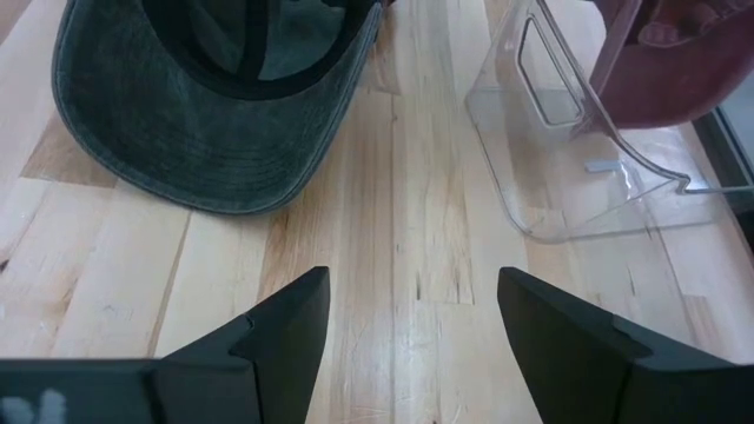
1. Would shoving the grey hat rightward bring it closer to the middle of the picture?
yes
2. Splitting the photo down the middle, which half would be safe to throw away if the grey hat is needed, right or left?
right
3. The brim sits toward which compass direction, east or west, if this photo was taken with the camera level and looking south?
east
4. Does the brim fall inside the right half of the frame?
no
